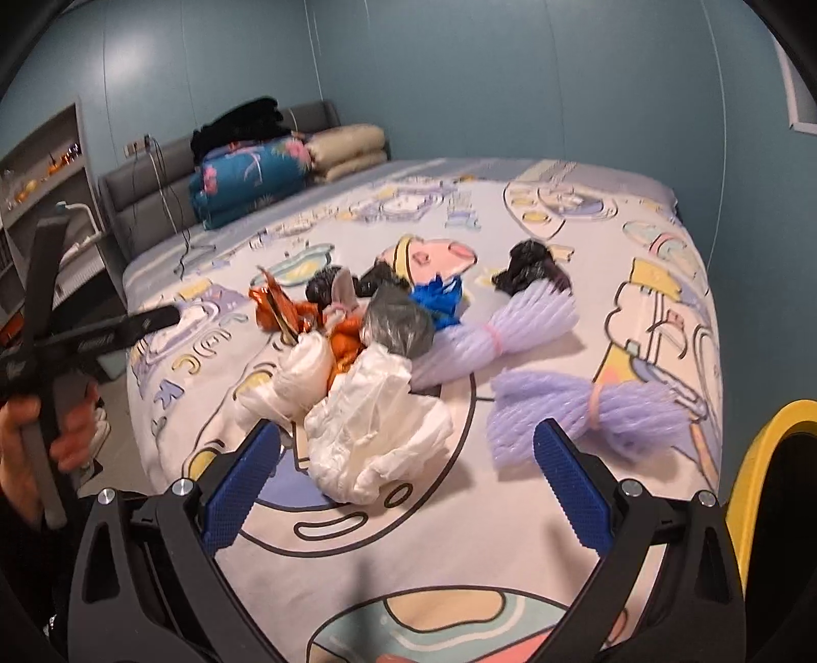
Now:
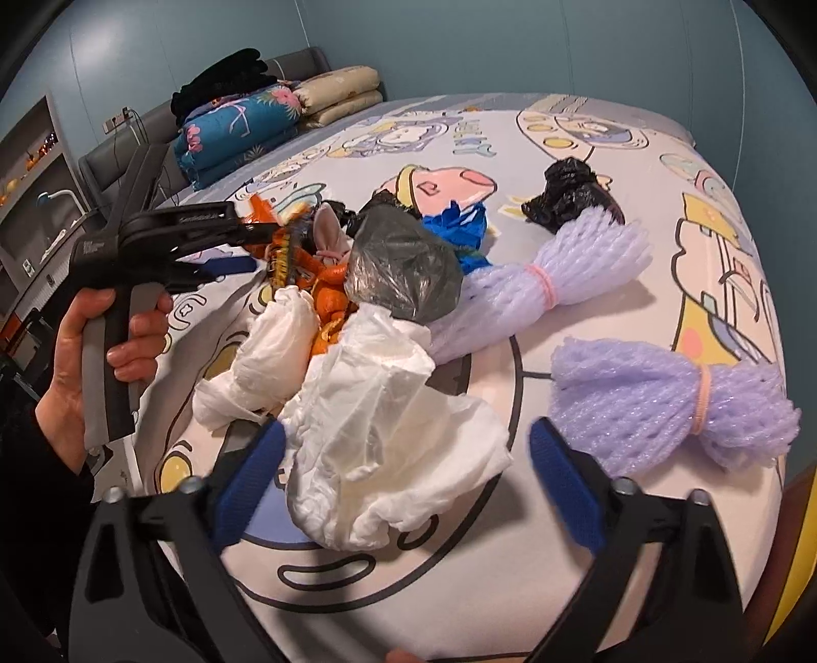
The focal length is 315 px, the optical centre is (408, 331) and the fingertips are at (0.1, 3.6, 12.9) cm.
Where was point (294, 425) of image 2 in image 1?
[320, 419]
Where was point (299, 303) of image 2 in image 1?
[323, 341]
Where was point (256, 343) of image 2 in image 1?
[295, 363]
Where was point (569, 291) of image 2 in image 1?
[512, 343]
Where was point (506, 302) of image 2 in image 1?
[465, 349]
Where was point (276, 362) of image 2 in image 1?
[309, 377]
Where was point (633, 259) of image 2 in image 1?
[561, 319]
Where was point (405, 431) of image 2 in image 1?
[393, 417]
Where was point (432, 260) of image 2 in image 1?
[418, 320]
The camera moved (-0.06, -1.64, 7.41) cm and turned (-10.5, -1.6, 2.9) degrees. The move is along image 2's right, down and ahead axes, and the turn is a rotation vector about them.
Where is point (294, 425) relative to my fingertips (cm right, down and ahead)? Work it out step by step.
Match in image 1: (320, 419)
Lens distortion: small
With the camera's turn undone = (320, 419) rotated by (10.5, 1.6, -2.9) degrees = (335, 363)
Shift in y = 363 − 425 = -62 px
Pixels from centre = 363 − 331 = 32 px
Depth = (focal length × move down − pixels from centre × move ahead) ÷ shift = (315 × (-1.64) − 32 × 7.41) ÷ (-62) = (-516.6 − 237.12) ÷ (-62) = -753.72 ÷ (-62) = 12.2 cm
Right of the camera ≈ -4.8 cm
Down from the camera ≈ 4.0 cm
From the fingertips = (right, down, depth) − fingertips = (-4.8, 4.0, 12.2) − (0.1, 3.6, 12.9) = (-4.9, 0.4, -0.7) cm
Would the fingertips close on that exact spot? maybe
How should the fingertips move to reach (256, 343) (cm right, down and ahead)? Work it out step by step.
Match in image 1: (295, 363)
Lens distortion: too large to triangulate
Depth ≈ 14.4 cm
Right of the camera ≈ -7.6 cm
Down from the camera ≈ 0.6 cm
From the fingertips = (right, down, depth) − fingertips = (-7.6, 0.6, 14.4) − (0.1, 3.6, 12.9) = (-7.7, -3.0, 1.5) cm
Would the fingertips close on that exact spot? no
